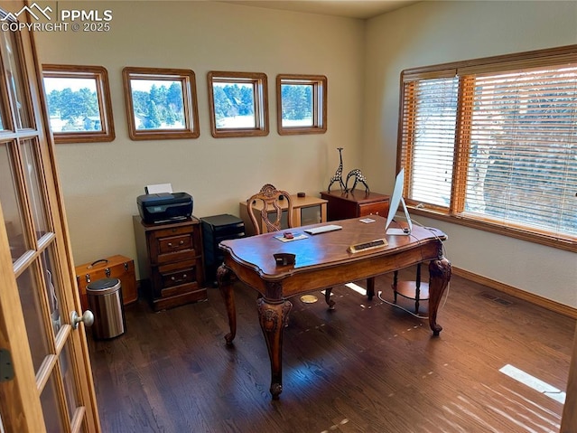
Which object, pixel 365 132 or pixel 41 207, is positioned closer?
pixel 41 207

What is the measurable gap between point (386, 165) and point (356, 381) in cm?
291

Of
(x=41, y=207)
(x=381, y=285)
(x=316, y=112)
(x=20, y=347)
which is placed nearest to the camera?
(x=20, y=347)

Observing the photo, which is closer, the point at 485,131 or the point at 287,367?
the point at 287,367

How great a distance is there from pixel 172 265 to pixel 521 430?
270cm

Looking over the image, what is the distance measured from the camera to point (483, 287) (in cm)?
365

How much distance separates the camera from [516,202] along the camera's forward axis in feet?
11.1

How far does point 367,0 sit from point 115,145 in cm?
283

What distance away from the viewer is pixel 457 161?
3.81 m

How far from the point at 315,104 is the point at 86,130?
2.50 meters

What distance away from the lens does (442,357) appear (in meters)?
2.58

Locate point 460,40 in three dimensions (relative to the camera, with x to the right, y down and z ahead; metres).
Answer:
(1.61, -1.65, 3.59)

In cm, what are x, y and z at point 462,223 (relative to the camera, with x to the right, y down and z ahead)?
(174, 7, 382)

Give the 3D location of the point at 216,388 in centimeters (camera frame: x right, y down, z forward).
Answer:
(-44, 105, 234)

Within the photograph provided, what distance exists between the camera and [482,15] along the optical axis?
11.1 feet

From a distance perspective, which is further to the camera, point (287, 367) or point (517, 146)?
point (517, 146)

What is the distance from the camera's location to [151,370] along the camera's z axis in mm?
2542

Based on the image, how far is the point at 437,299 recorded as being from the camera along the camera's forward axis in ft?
9.05

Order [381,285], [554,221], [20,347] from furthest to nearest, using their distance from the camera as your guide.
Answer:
[381,285] > [554,221] > [20,347]

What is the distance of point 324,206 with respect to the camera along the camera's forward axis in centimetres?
424

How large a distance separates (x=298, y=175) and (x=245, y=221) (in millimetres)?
871

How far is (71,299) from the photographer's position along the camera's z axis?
1.32 metres

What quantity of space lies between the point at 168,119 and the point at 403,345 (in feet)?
9.59
